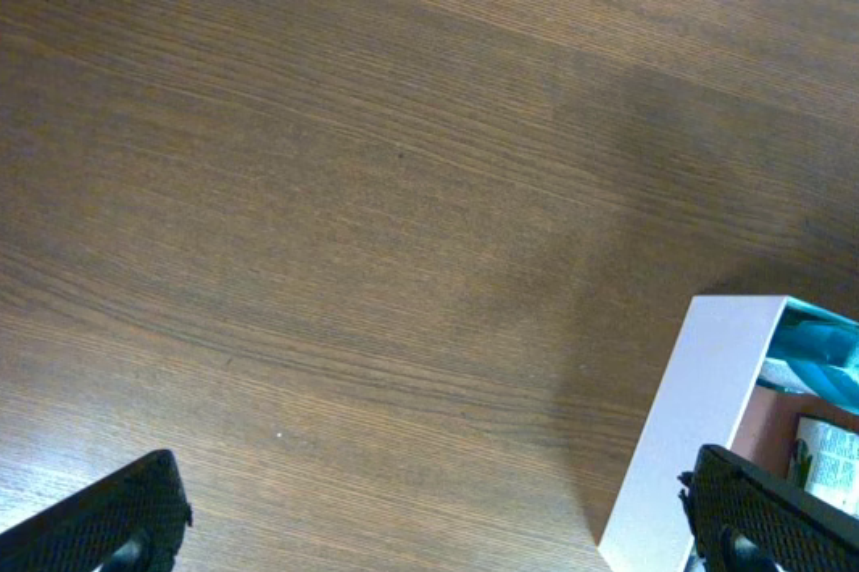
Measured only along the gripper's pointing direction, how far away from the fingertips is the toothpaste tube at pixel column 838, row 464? Approx. 7.1 inches.
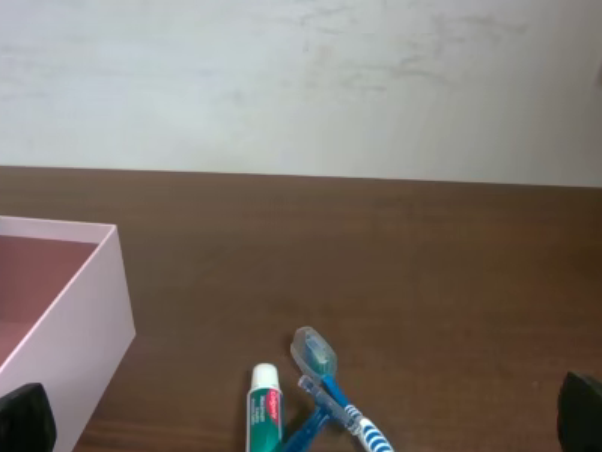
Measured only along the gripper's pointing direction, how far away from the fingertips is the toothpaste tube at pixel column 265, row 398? Approx. 5.6 inches.
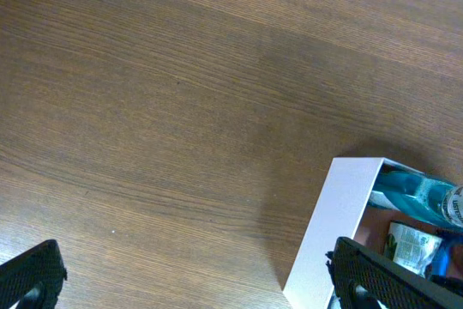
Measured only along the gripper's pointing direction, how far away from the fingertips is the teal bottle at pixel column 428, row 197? Approx. 4.7 inches.
